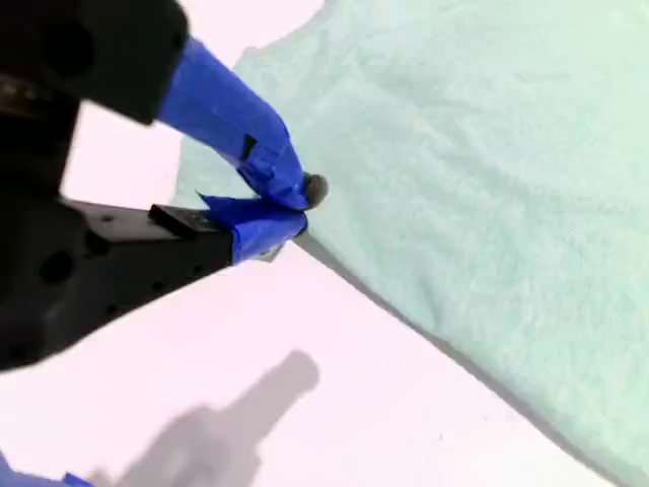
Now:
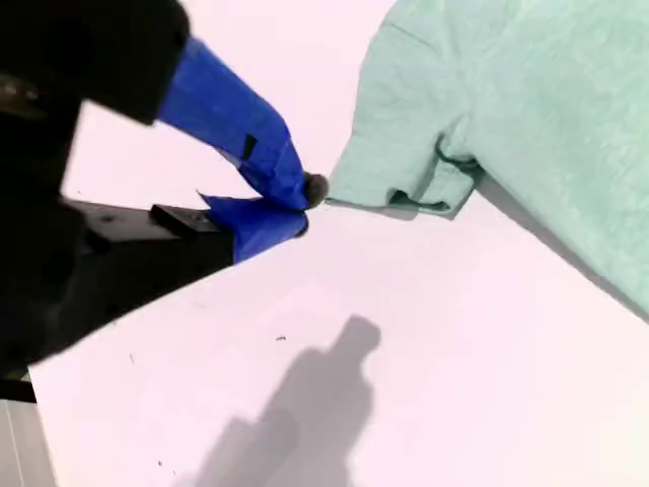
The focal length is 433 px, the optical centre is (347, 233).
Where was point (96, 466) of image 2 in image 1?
out of view
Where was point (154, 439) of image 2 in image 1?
out of view
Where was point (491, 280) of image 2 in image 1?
[299, 253]
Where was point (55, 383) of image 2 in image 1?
out of view
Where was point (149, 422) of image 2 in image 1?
out of view
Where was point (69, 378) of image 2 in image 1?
out of view
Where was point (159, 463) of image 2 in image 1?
out of view
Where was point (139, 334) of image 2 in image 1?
out of view
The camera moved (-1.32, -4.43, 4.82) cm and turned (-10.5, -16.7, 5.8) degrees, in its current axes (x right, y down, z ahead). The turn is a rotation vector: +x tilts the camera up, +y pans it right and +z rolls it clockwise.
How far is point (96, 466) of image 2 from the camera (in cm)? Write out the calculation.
Match in image 1: out of view, so can't triangulate
Depth ~ 20.9 cm
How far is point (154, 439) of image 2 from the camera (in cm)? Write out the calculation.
Match in image 1: out of view, so can't triangulate
Depth ~ 19.8 cm
